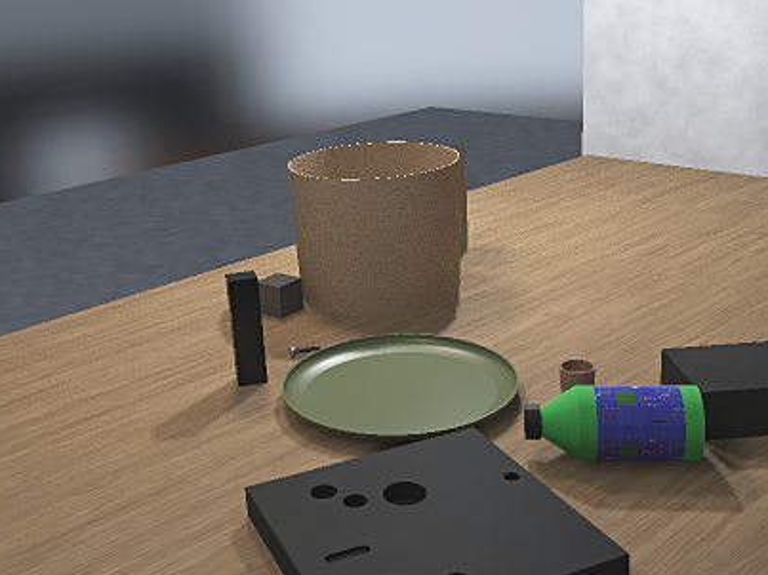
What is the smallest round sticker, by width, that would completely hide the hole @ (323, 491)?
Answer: about 0.022 m
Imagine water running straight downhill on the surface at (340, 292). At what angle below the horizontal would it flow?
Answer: about 88 deg
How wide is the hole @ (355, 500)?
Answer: about 0.019 m
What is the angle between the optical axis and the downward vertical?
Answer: about 70 deg
